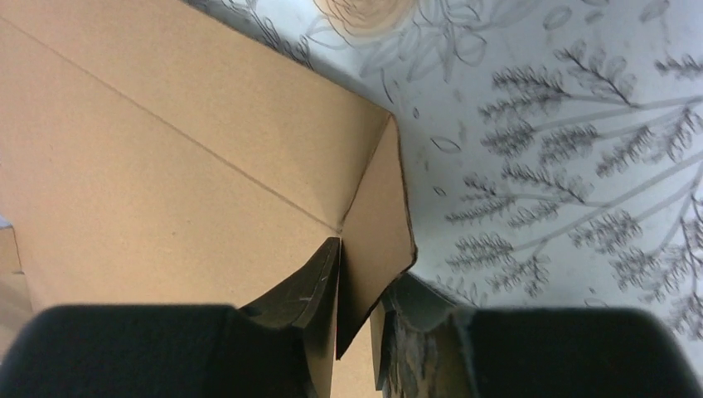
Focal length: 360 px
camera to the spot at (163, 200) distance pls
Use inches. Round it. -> Around 8 inches
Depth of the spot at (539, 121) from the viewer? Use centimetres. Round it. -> Around 11 centimetres
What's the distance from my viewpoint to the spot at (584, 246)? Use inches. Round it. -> Around 5 inches
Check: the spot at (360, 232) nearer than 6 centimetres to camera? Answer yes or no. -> No
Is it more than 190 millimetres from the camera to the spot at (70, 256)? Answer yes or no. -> Yes
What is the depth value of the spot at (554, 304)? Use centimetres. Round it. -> Around 13 centimetres
